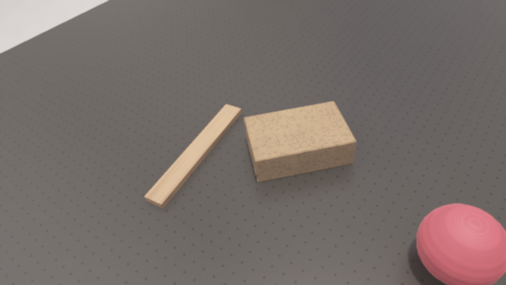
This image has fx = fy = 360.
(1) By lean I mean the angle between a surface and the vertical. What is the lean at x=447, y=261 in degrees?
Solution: 25
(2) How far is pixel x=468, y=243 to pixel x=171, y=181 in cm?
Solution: 18.2
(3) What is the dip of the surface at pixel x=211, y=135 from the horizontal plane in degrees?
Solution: 1
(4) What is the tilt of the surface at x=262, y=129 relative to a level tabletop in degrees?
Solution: 0
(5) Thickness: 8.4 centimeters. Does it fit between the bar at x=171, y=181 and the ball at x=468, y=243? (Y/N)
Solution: Y.
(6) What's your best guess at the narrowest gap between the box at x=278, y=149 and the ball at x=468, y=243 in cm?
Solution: 6.5
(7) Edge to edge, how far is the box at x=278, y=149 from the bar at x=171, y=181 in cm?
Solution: 1.9
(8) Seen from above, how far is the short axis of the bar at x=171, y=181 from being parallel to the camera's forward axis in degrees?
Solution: 61
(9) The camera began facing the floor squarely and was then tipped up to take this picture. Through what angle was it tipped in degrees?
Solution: 45
